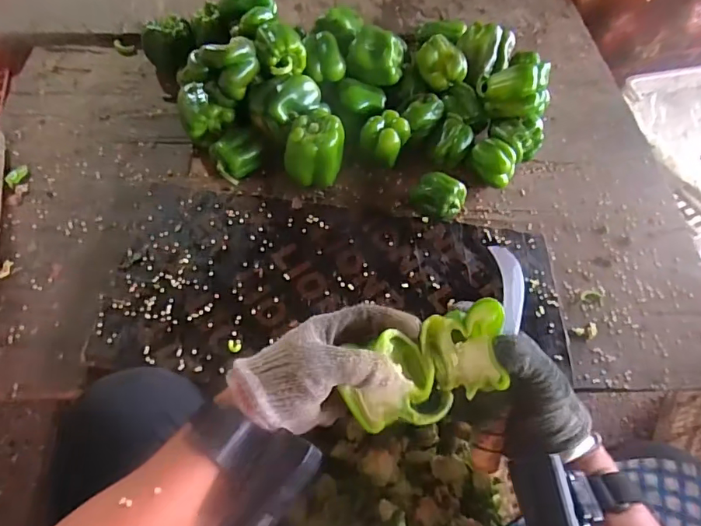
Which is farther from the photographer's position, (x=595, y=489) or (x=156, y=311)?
(x=156, y=311)

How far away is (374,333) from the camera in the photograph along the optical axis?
0.385 metres

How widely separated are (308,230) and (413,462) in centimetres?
33.0

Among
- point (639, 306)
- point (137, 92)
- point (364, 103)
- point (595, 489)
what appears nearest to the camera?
point (595, 489)

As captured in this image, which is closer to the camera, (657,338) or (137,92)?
(657,338)

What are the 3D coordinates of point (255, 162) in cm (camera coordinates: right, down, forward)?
(-13.5, -14.3, 68.3)

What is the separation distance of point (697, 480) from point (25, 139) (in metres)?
0.903

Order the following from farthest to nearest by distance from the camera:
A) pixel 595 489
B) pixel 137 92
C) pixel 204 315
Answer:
pixel 137 92 > pixel 204 315 > pixel 595 489

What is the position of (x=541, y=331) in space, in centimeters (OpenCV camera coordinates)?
(22.9, 8.2, 57.8)

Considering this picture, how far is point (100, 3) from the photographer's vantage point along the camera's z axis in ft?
2.817

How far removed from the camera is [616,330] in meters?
0.603

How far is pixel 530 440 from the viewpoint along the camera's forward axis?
0.356 metres

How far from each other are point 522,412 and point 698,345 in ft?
1.267

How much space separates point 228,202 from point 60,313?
240 millimetres

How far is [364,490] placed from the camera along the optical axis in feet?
1.972

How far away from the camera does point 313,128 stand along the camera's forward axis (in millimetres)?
640

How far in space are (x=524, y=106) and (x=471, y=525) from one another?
546 mm

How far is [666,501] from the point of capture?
413 mm

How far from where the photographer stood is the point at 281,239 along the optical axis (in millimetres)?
619

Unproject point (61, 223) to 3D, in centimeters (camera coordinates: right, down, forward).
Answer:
(-37.8, -5.1, 63.1)

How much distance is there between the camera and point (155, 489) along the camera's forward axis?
0.313 m

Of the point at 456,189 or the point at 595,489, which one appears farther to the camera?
the point at 456,189

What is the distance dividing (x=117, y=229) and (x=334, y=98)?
34.3 centimetres
